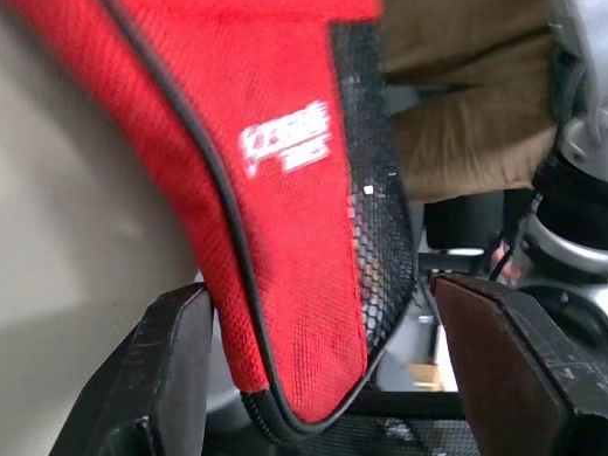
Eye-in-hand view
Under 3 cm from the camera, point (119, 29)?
no
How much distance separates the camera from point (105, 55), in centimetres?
8.1 cm
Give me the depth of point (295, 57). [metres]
0.120 m
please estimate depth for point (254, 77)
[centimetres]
10.6 cm
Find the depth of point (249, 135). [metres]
0.103 m
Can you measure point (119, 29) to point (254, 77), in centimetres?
3.4 cm
